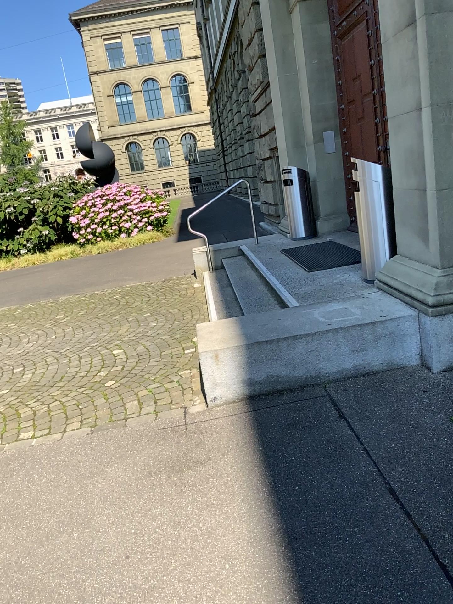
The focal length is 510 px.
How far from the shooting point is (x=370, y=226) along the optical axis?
4.06m

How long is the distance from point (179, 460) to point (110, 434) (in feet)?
2.02

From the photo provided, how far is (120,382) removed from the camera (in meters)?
4.14

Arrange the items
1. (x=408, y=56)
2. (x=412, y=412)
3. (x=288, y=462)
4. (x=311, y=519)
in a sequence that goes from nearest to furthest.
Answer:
(x=311, y=519), (x=288, y=462), (x=412, y=412), (x=408, y=56)

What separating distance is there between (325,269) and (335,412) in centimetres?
217

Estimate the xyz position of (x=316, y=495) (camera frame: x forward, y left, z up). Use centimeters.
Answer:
(233, -42, -92)

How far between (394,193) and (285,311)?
1192 millimetres

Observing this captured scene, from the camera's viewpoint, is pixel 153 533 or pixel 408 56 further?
pixel 408 56

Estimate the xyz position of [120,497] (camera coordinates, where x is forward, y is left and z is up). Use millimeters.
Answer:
(2578, 536, -1033)

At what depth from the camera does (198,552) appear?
2.13 m

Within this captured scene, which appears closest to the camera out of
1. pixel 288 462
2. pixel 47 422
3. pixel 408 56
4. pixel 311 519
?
pixel 311 519

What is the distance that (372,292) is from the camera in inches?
153

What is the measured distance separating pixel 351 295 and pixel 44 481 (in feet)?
8.31

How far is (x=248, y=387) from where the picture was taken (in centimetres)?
335

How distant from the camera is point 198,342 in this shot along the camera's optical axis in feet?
11.3

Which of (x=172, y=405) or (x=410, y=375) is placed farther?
(x=172, y=405)

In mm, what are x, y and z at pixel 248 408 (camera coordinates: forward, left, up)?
(3271, -144, -730)

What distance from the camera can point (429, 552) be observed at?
75.1 inches

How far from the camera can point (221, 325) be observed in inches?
140

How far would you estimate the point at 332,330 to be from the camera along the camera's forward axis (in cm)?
333

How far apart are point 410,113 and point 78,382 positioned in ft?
10.5

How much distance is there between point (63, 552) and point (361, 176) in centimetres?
327

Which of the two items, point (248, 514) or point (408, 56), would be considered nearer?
point (248, 514)
